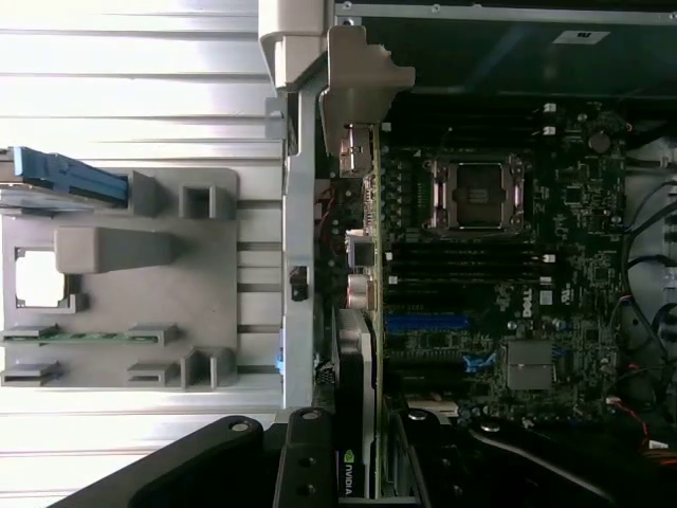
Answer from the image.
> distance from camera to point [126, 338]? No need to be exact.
The camera sees point [126, 338] at a depth of 372 millimetres.
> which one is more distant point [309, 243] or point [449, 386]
For point [309, 243] versus point [449, 386], the deeper object is point [449, 386].
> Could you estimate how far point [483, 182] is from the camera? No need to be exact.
The scene depth at point [483, 182] is 382 millimetres.
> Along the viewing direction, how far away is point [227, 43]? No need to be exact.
In this image, the depth of point [227, 43] is roughly 392 millimetres.
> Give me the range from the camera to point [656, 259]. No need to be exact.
From the viewpoint of this photo, point [656, 259] is 400 millimetres away.
